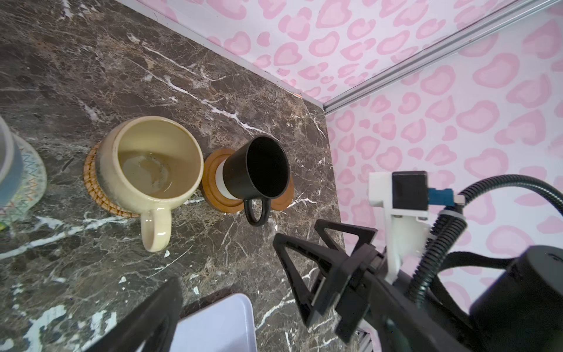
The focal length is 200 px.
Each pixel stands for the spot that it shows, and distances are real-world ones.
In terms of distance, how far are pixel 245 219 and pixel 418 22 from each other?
556 millimetres

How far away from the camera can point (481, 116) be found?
0.47 m

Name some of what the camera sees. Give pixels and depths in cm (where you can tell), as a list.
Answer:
- cream cup (152, 164): 27.0 cm
- whitish woven coaster (27, 188)
- rattan coaster (91, 179)

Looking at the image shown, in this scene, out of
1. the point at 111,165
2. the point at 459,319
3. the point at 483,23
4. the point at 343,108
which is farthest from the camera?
the point at 343,108

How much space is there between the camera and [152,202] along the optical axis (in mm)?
195

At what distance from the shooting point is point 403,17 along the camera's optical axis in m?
0.43

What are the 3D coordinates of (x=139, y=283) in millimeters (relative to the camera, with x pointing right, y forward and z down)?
(-168, 247, 126)

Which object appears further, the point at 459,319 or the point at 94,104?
the point at 94,104

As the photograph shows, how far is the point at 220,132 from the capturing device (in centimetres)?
37.3

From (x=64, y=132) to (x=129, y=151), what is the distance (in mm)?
63

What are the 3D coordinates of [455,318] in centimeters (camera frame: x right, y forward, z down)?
(13.7, 14.8, 10.1)

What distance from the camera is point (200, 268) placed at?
11.85 inches

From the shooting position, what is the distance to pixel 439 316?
0.489 ft

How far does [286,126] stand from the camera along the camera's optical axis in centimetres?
51.9

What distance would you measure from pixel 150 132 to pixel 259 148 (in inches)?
6.01

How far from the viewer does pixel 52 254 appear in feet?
0.66

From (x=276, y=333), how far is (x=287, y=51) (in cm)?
57.3

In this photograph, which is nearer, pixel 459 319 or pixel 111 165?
pixel 459 319
